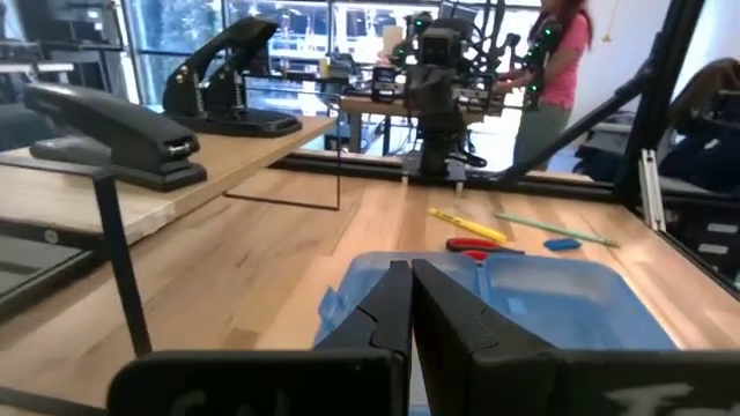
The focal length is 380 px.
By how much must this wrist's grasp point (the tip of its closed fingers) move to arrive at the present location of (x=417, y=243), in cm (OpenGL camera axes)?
(5.1, -2.5, -41.0)

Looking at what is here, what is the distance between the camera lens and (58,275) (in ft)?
1.266

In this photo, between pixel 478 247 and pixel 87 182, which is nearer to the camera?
pixel 87 182

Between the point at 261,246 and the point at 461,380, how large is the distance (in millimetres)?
453

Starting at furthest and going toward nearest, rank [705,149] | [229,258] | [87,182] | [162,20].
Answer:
[162,20], [705,149], [229,258], [87,182]

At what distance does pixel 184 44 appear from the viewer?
395.0 cm

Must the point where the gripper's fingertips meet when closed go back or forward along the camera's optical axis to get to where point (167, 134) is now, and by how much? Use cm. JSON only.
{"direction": "forward", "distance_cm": 13.8}

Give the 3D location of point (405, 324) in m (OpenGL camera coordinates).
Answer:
(0.006, -0.020, -0.068)

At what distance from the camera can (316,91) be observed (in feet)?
13.094

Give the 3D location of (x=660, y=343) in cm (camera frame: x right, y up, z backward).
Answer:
(25.4, -11.7, -32.7)

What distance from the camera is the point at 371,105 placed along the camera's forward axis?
78.72 inches

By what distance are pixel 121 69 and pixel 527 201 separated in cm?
429.8

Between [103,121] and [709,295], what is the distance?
63.2 cm

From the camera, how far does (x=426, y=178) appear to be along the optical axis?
0.740 metres

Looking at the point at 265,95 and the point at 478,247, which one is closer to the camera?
the point at 478,247

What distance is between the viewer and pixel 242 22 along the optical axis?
40.0cm

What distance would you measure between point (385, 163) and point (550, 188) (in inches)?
13.19

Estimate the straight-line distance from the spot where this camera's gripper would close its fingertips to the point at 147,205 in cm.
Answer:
19.3

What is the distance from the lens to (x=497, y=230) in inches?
22.48

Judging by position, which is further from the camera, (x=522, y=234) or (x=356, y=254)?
(x=522, y=234)

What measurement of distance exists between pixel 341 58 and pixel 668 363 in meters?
4.114

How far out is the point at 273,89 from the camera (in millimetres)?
4070

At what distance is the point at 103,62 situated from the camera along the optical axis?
3.476 metres

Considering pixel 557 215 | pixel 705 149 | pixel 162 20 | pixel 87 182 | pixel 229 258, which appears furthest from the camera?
pixel 162 20

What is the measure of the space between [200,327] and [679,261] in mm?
608

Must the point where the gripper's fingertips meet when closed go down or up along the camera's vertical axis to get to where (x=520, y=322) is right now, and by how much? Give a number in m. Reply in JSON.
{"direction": "down", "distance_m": 0.092}

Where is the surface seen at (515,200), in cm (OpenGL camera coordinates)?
(26.5, 2.1, -70.0)
